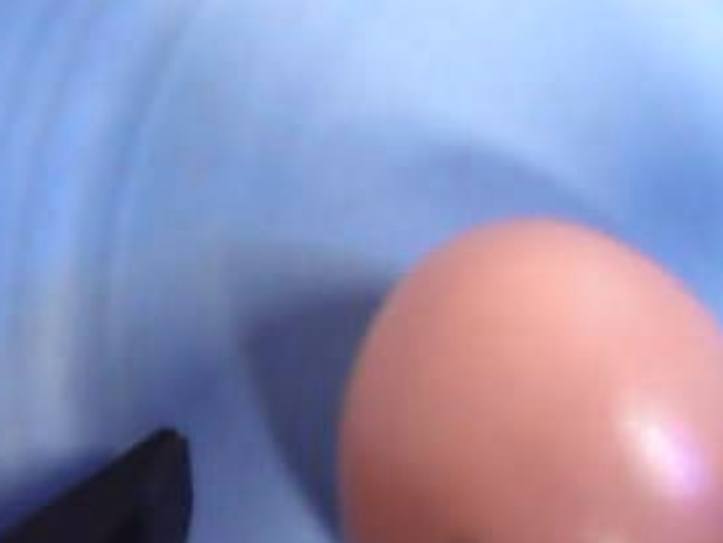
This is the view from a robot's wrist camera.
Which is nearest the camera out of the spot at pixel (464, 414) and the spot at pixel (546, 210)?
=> the spot at pixel (464, 414)
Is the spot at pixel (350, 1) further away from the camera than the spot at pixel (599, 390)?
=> yes
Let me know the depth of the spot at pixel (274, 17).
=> 156 mm
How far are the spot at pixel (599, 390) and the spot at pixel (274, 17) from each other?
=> 72 mm
